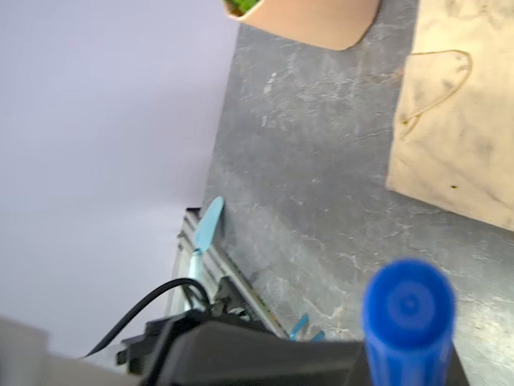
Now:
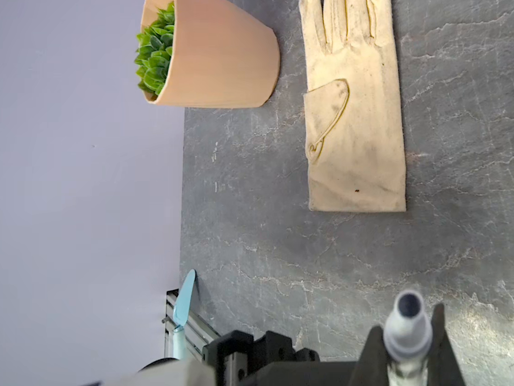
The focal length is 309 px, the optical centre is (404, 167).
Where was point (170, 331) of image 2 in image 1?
[185, 248]
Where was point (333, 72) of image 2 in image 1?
[454, 41]
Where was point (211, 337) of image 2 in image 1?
[229, 270]
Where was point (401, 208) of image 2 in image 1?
[511, 226]
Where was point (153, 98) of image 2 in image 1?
[236, 12]
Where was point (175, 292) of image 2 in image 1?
[196, 211]
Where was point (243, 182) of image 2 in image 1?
[299, 127]
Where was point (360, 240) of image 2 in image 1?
[442, 241]
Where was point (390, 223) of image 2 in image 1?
[488, 236]
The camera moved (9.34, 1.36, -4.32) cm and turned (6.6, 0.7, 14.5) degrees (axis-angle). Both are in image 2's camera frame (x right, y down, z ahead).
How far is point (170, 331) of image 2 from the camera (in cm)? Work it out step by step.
Same point in image 1: (185, 248)
Lens distortion: small, but non-square pixels can throw off triangulation
Depth ~ 65.1 cm
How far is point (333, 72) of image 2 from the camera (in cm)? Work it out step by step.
Same point in image 1: (454, 41)
Lens distortion: small, but non-square pixels can throw off triangulation
Depth ~ 33.2 cm
